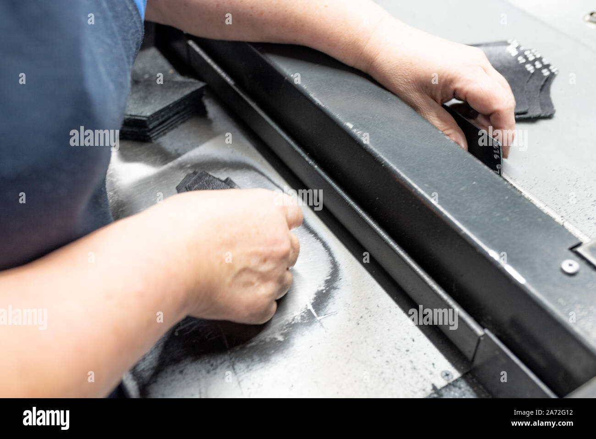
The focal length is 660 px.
How far should the jaws open to grab the black leather piece at (158, 98)?
8.8cm
How far would I have to move to get from the leather offcut at (524, 77) to the black leather piece at (158, 98) in a straight line?
40.5cm
Quick one: depth of the leather offcut at (524, 77)?
73.6cm
